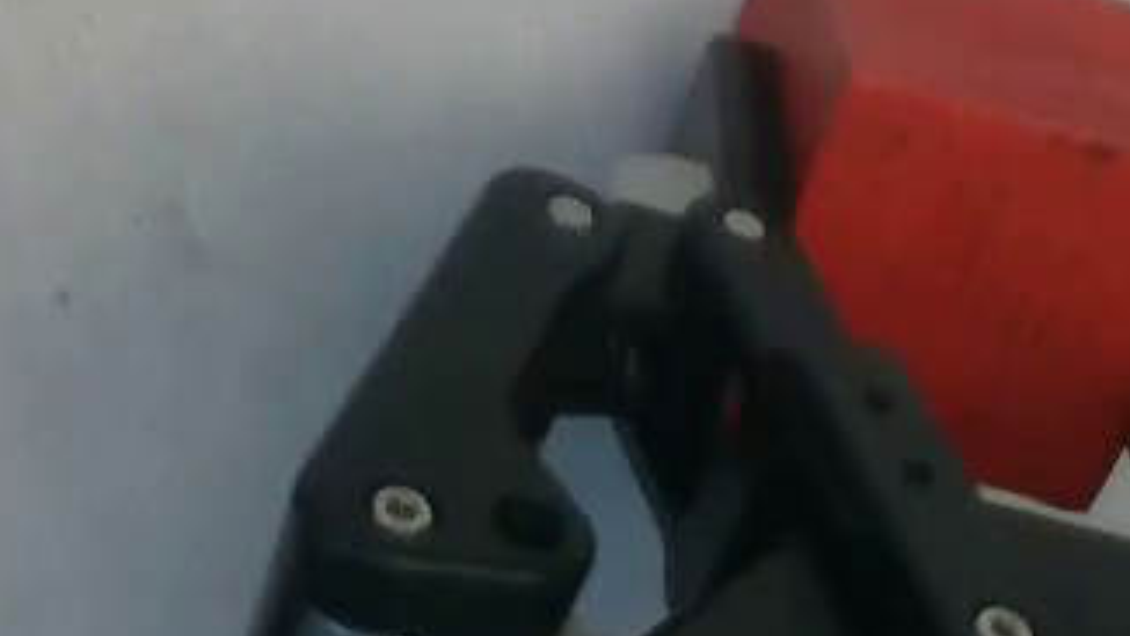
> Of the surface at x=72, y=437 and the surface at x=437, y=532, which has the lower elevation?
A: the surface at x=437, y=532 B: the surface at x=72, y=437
B
